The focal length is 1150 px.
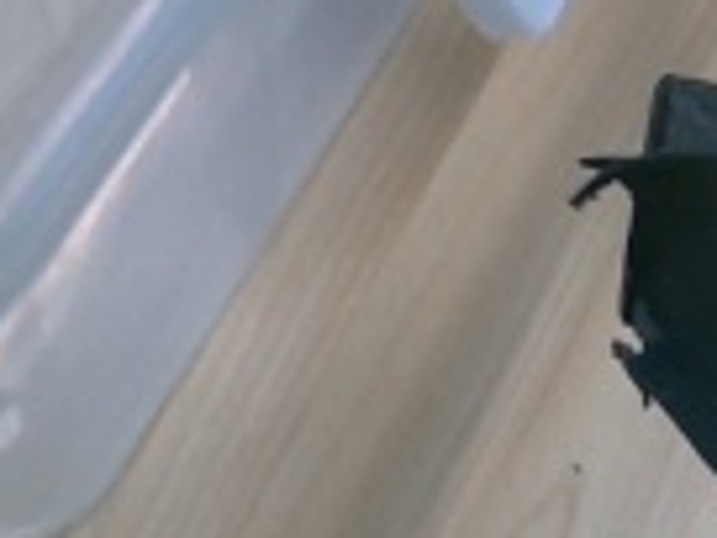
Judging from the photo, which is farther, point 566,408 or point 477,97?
point 477,97

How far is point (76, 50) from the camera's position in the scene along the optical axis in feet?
0.885

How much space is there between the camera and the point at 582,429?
9.04 inches

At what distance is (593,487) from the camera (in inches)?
8.82

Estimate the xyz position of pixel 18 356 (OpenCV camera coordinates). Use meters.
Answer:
(-0.071, 0.018, 0.232)

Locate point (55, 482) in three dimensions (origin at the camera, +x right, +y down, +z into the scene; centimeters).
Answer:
(-5.9, 4.1, 22.0)

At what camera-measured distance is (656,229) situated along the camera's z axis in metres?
0.103

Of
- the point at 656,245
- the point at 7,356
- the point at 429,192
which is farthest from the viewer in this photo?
the point at 429,192

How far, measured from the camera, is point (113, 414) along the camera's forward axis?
227 millimetres

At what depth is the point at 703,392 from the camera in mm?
99

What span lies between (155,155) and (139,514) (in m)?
0.082

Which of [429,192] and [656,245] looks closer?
[656,245]

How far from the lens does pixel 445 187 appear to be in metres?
0.255

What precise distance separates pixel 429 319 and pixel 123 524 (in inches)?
2.90

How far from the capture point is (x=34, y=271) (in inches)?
9.17

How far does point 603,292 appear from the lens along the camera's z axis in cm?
24.4

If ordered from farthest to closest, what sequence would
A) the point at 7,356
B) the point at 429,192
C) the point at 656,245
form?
the point at 429,192 > the point at 7,356 > the point at 656,245

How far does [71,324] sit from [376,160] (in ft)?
0.251

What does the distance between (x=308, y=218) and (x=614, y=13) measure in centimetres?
9.2

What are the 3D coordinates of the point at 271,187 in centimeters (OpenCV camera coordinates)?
(-2.0, -1.8, 25.3)

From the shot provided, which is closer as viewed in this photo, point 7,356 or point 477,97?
point 7,356

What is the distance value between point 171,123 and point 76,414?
7.2cm
